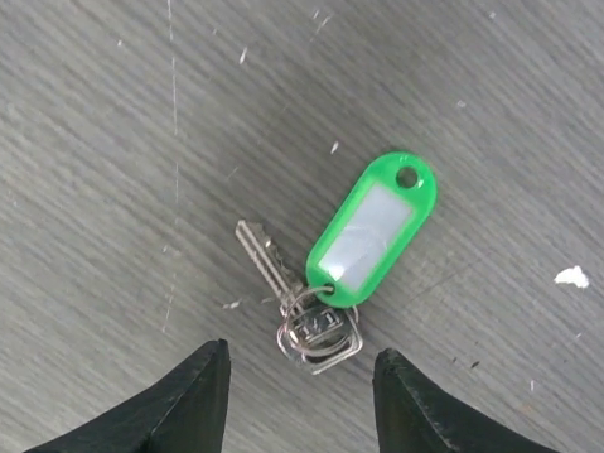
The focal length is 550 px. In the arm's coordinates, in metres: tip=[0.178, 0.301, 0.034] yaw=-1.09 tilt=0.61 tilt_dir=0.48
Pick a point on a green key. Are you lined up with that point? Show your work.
Green key: at (370, 234)
Going straight down, the gripper lands at: (300, 335)
Error right in the picture ≈ 0.019 m
Error up in the picture ≈ 0.033 m
Picture right, in the arm's axes = (cos(yaw), sin(yaw)) = (cos(-1.09), sin(-1.09)) = (0.462, -0.887)
Picture up, in the arm's axes = (-sin(yaw), cos(yaw)) = (0.887, 0.462)
Move = error right * picture right + error up * picture up = 0.019 * (0.462, -0.887) + 0.033 * (0.887, 0.462) = (0.038, -0.002) m
New position = tip + move = (0.178, 0.301) + (0.038, -0.002) = (0.216, 0.299) m
Length of the move = sqrt(0.038^2 + (-0.002)^2) = 0.038 m
Lined up (within 0.02 m)? 0.038 >= 0.02, so no
